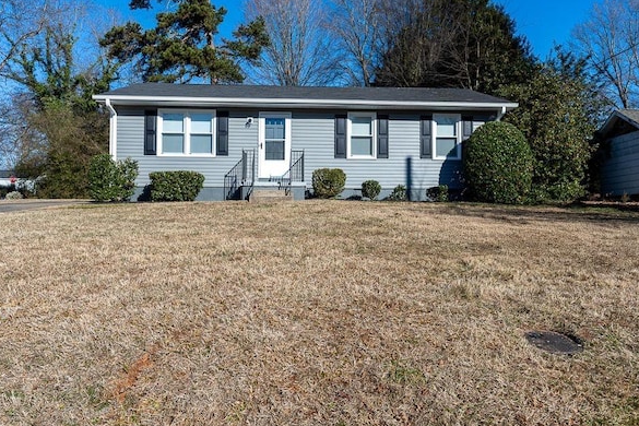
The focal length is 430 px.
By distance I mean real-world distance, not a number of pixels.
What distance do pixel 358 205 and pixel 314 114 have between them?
390 centimetres

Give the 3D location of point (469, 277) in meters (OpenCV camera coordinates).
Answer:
(1.31, 0.57, 3.76)

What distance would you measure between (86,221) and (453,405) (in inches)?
268

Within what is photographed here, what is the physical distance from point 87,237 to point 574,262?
5.72 metres

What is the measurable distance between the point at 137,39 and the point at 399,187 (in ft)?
49.4

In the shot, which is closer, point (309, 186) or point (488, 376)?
point (488, 376)

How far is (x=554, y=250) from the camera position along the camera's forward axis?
16.2 ft

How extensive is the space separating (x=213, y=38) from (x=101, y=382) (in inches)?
831

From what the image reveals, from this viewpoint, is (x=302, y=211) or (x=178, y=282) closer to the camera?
(x=178, y=282)

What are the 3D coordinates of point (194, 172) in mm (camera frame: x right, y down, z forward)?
(-3338, -1101, 11558)

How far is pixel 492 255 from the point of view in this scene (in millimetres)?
4675

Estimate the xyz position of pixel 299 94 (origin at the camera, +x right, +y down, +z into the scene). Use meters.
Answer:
(-0.57, -3.44, 12.42)

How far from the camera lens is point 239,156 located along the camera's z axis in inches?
467

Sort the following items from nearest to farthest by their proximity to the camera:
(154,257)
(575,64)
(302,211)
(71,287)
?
(71,287)
(154,257)
(302,211)
(575,64)

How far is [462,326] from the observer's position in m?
2.77

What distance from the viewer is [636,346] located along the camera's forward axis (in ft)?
8.18

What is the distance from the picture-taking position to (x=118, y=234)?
583 centimetres

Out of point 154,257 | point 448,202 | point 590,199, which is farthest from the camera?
point 590,199

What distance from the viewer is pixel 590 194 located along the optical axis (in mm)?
14535

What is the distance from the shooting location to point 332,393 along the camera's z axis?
2.08m

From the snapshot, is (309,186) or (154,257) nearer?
(154,257)

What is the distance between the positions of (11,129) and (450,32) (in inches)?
836

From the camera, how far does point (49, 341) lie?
2.63 meters
